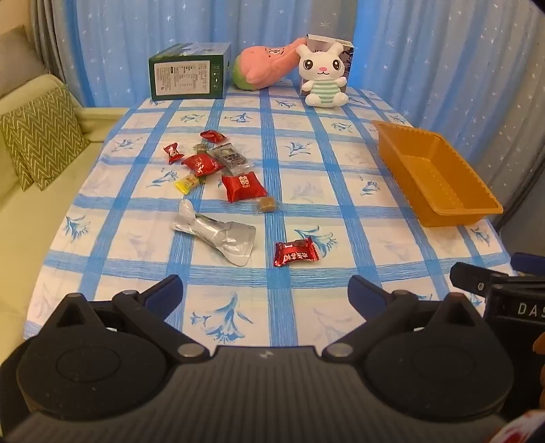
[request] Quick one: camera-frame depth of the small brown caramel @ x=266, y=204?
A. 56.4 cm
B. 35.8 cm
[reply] B
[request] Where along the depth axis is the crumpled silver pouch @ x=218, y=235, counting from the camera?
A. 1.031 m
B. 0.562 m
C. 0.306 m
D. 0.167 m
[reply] C
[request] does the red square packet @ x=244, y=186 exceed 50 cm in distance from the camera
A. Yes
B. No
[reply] B
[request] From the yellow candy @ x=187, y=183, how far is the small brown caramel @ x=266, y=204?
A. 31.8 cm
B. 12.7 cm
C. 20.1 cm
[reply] B
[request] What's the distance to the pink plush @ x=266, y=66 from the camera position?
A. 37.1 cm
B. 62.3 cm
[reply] B
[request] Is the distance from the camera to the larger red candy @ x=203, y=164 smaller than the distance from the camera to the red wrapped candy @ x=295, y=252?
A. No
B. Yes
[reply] A
